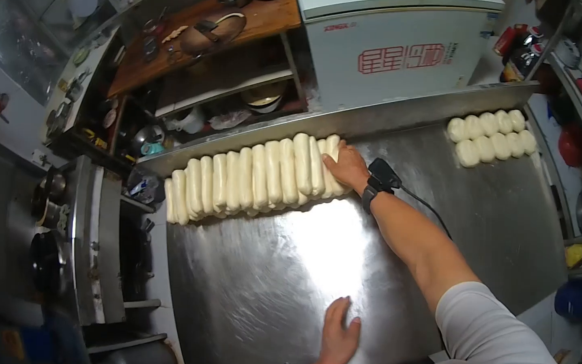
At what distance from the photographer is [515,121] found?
20.43 inches

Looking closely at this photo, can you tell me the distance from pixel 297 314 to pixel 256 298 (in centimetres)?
10.7

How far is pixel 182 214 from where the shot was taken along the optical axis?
603 mm

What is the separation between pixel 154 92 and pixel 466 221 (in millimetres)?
1982

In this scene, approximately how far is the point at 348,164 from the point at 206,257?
45.1cm

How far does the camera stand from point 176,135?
1736 mm

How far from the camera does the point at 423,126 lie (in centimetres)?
60.1

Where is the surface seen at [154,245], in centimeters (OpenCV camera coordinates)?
(-99.1, 46.9, 157.3)

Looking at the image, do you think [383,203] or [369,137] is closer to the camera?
[383,203]

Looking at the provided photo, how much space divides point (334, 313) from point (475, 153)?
1.746ft

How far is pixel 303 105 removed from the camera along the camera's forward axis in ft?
5.12

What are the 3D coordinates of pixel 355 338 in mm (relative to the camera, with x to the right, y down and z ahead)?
(107, 285, 373)

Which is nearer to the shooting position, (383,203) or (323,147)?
(383,203)

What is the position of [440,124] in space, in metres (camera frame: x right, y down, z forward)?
(0.434, -0.164, 0.621)

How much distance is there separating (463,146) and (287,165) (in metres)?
0.47

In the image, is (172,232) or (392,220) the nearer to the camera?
(392,220)

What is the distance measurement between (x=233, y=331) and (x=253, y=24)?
3.990 feet

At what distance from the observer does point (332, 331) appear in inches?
15.77

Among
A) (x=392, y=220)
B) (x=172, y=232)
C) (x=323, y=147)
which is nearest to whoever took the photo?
(x=392, y=220)

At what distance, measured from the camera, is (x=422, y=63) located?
1.18 metres

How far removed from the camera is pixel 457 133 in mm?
552

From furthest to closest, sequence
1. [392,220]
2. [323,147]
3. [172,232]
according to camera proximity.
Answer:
1. [172,232]
2. [323,147]
3. [392,220]

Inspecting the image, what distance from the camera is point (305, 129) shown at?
1.878 ft
